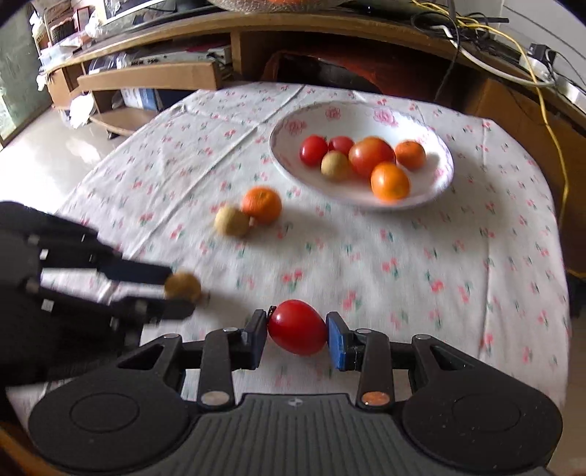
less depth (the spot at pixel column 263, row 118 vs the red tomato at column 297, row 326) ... the red tomato at column 297, row 326
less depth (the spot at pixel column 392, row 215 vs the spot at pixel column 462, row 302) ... the spot at pixel column 462, row 302
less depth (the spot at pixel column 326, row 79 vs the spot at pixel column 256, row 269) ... the spot at pixel column 256, row 269
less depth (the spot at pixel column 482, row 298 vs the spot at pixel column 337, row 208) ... the spot at pixel column 482, row 298
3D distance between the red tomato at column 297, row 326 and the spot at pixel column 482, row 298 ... 6 inches
